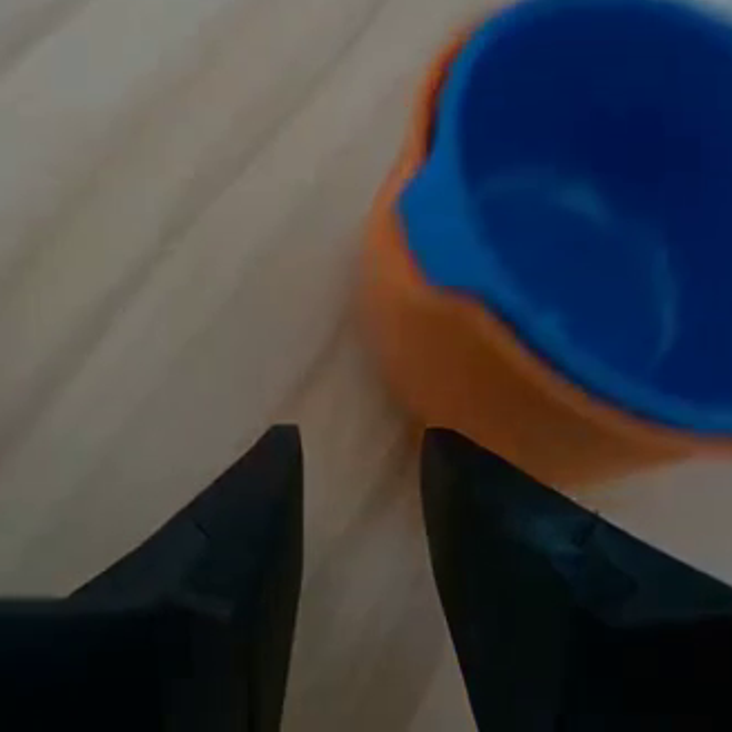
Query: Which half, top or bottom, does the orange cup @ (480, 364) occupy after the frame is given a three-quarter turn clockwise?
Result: top
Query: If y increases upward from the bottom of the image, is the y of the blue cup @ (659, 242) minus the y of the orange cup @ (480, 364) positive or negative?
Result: positive
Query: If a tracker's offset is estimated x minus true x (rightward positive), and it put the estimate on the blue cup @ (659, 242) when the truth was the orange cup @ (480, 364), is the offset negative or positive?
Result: positive
